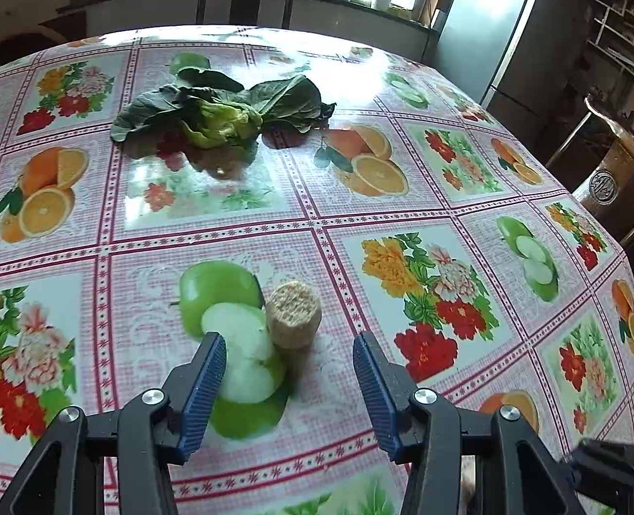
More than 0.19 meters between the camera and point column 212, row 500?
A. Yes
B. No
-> B.
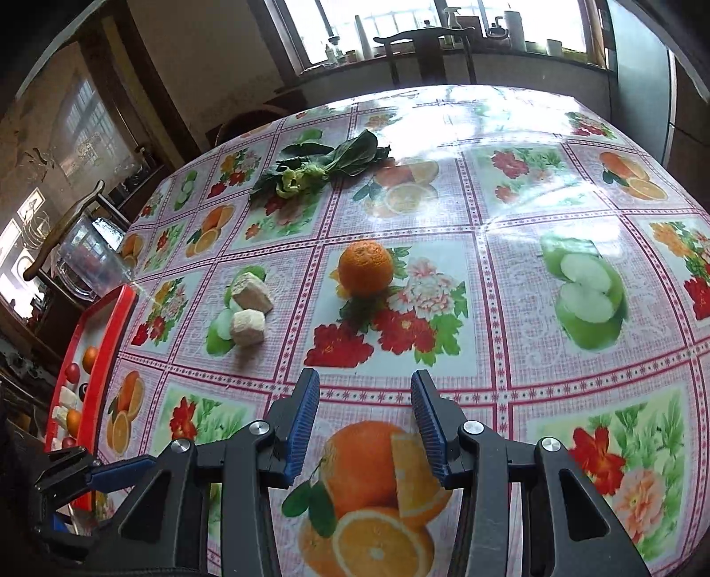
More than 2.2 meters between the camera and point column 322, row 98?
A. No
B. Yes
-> A.
